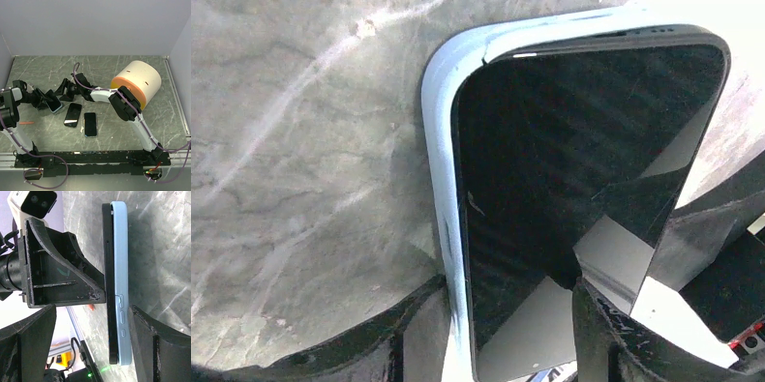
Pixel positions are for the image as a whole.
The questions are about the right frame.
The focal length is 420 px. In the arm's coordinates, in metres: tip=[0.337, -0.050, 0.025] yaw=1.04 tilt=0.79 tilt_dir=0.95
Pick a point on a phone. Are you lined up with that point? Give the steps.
Phone: pixel (575, 146)
Going straight down, the gripper lands at: (511, 283)
Error right in the picture ≈ 0.028 m
Error up in the picture ≈ 0.048 m
Picture right, in the arm's axes = (cos(yaw), sin(yaw)) = (cos(1.04), sin(1.04)) = (0.506, 0.862)
Picture up, in the arm's axes = (-sin(yaw), cos(yaw)) = (-0.862, 0.506)
Move = error right · picture right + error up · picture up = 0.028 · (0.506, 0.862) + 0.048 · (-0.862, 0.506) = (-0.027, 0.048) m
Goal = tip + move = (0.337, -0.050) + (-0.027, 0.048) = (0.310, -0.002) m
Distance to move = √((-0.027)² + 0.048²) = 0.055 m
Lined up (within 0.02 m)? 0.055 ≥ 0.02, so no
